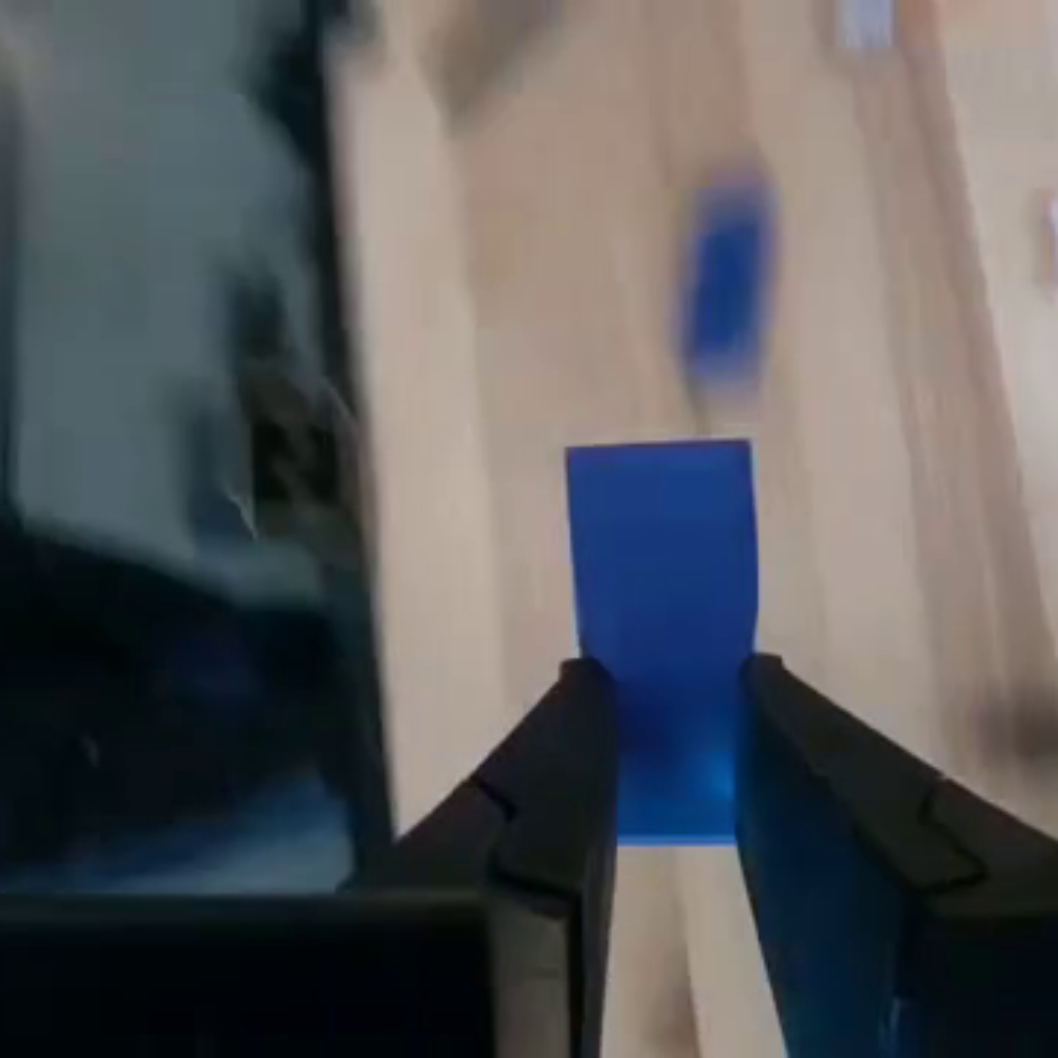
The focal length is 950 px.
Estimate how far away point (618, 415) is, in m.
0.26
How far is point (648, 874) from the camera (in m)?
0.24
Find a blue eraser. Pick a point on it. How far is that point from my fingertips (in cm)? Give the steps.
Where the fingertips would meet: pixel (666, 697), depth ≈ 10.9 cm
Blue eraser: pixel (665, 542), depth ≈ 9.9 cm
Forward = object depth − fingertip depth = 9.9 − 10.9 = -1.0 cm
Right of the fingertips ≈ -0.1 cm
Down from the fingertips ≈ -1.8 cm
Distance = √(forward² + right² + down²) = √((-1.0)² + (-0.1)² + (-1.8)²) = 2.1 cm
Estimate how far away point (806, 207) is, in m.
0.23
